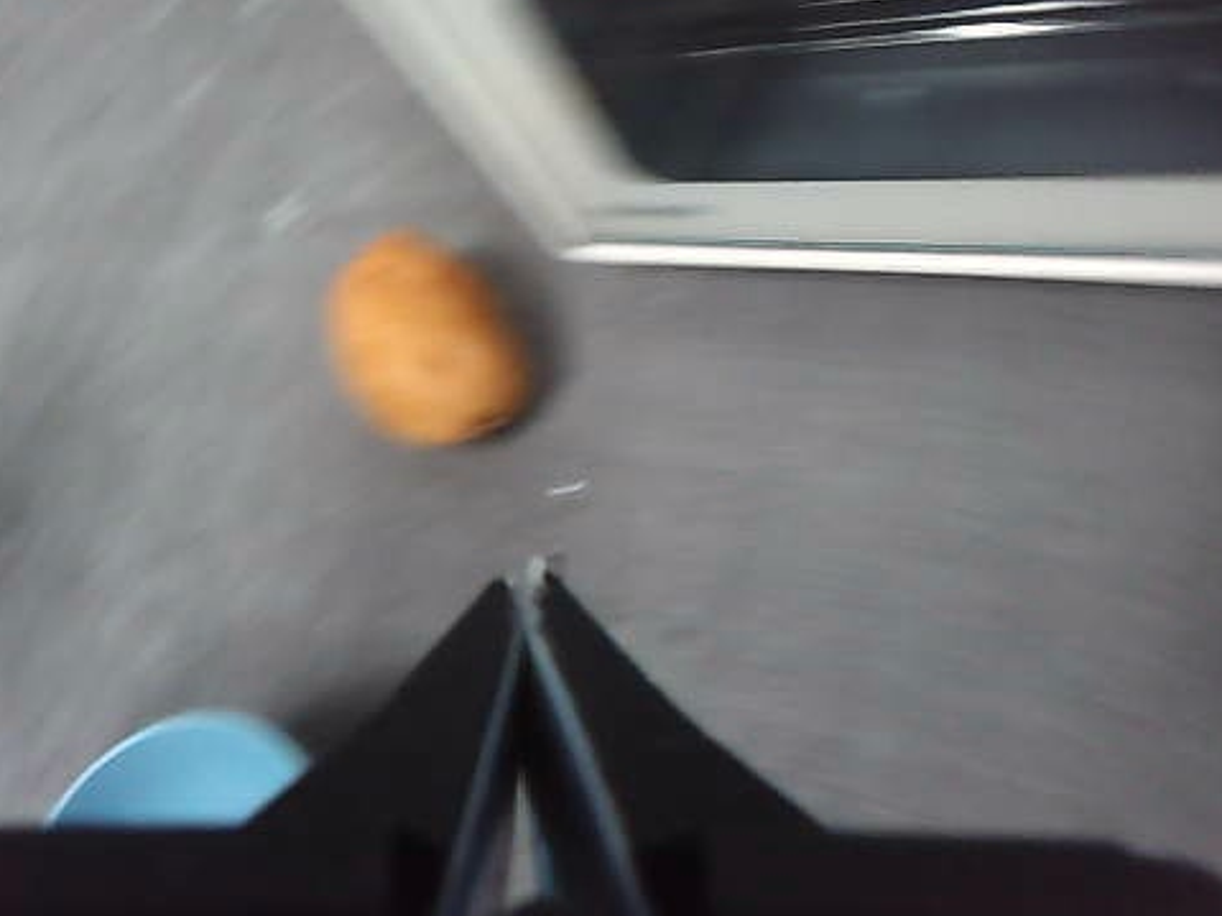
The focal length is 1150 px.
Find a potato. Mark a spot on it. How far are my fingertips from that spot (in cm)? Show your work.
Where the fingertips would meet: pixel (532, 603), depth ≈ 13.4 cm
Potato: pixel (429, 343), depth ≈ 40.2 cm
Forward = object depth - fingertip depth = 40.2 - 13.4 = 26.8 cm
Right of the fingertips ≈ -3.6 cm
Down from the fingertips ≈ -3.9 cm
Distance = sqrt(forward^2 + right^2 + down^2) = sqrt(26.8^2 + (-3.6)^2 + (-3.9)^2) = 27.3 cm
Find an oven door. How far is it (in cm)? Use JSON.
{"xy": [922, 54], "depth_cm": 28.7}
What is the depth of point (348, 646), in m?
0.41
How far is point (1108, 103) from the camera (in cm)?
28.3
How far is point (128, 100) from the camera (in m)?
0.66
